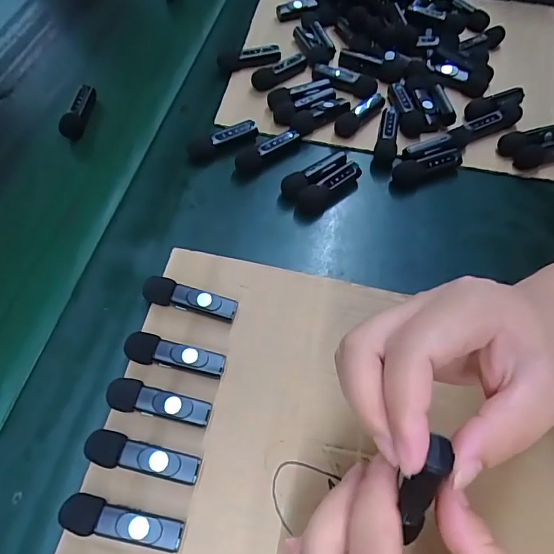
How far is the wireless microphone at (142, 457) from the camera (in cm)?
26.0
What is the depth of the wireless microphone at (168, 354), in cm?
29.3
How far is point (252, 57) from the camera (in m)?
0.448
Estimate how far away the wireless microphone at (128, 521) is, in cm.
24.4
